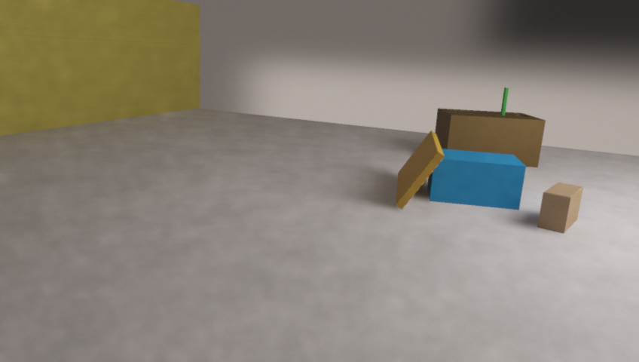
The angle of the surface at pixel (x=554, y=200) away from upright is 0°.
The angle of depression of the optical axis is 14°.
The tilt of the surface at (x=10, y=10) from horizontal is 90°.
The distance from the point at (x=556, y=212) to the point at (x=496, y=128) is 32.3cm.
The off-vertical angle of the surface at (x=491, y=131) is 0°.
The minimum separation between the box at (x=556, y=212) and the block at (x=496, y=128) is 26.1cm.
